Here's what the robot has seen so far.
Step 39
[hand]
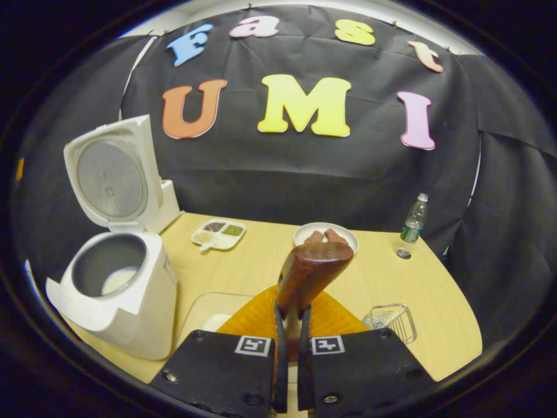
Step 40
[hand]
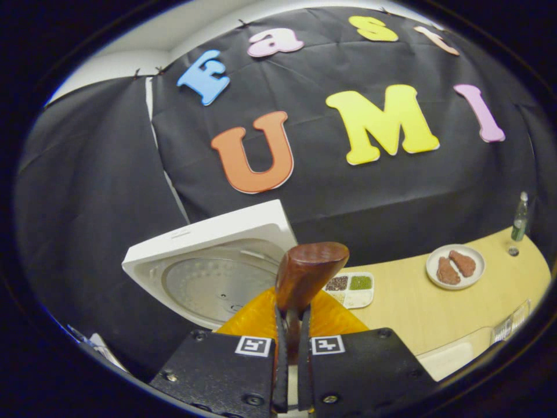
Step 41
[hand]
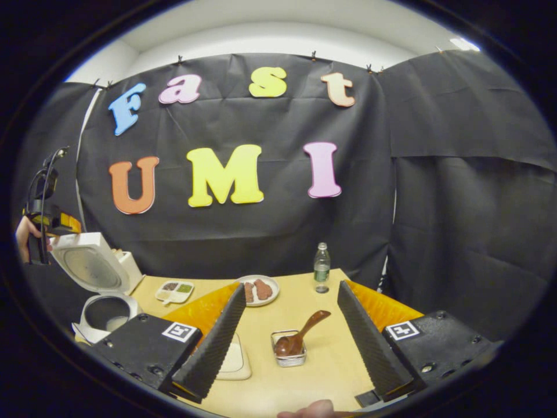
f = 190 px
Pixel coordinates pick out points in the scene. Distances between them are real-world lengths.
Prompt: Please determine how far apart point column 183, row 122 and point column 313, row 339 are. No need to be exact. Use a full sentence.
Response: The distance of point column 183, row 122 from point column 313, row 339 is about 111 centimeters.

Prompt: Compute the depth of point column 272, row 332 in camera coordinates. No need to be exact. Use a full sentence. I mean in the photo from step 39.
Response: Relative to the camera, point column 272, row 332 sits at a depth of 8 centimeters.

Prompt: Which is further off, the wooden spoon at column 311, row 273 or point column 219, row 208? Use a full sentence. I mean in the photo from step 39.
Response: For the wooden spoon at column 311, row 273 versus point column 219, row 208, the deeper object is point column 219, row 208.

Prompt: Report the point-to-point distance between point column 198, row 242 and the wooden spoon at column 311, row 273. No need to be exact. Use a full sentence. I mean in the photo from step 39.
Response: A string stretched from point column 198, row 242 to the wooden spoon at column 311, row 273 would measure 52 centimeters.

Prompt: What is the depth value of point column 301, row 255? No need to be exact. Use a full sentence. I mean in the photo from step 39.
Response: From the look of it, point column 301, row 255 is 8 centimeters from the camera.

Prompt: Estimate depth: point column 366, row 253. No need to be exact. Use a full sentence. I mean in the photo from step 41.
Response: Point column 366, row 253 appears at a camera distance of 98 centimeters.

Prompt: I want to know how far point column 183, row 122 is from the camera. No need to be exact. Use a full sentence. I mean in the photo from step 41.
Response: The distance from the camera to point column 183, row 122 is 73 centimeters.

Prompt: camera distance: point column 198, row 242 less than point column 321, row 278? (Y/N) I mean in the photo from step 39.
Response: N.

